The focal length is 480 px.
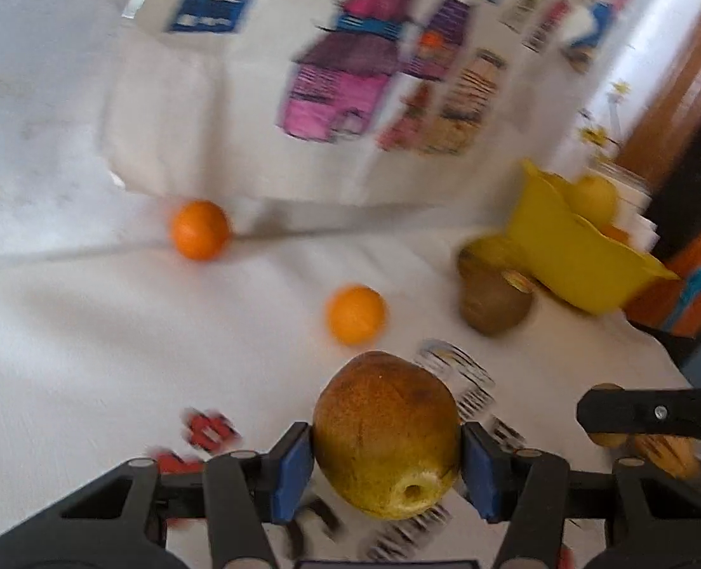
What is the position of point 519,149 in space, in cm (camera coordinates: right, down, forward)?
(18.9, -15.6, 49.6)

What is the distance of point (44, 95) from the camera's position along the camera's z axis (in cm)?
15.2

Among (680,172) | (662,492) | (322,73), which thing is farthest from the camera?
(680,172)

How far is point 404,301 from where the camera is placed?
0.325 metres

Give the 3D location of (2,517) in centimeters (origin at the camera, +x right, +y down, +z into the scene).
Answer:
(-11.0, 6.8, 10.2)

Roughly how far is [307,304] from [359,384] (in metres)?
0.134

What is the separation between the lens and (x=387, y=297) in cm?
32.1

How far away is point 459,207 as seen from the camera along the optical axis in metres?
0.486

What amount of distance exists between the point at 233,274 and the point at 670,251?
864 millimetres

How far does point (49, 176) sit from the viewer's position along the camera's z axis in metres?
0.176

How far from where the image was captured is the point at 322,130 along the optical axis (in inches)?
10.62

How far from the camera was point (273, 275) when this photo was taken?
277 millimetres

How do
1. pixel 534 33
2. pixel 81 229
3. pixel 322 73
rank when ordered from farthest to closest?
pixel 534 33, pixel 322 73, pixel 81 229

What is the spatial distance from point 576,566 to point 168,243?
0.278m

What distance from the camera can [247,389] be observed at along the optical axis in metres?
0.199

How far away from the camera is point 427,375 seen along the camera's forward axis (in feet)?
0.480

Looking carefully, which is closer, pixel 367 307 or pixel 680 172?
pixel 367 307

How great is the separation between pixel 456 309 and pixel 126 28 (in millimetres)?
289

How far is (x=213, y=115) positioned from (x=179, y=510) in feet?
0.591

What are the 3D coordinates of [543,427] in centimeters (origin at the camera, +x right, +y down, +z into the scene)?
(12.5, 9.2, 27.8)

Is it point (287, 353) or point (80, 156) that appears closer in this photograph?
point (80, 156)

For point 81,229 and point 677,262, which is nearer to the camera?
point 81,229

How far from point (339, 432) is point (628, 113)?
606 millimetres
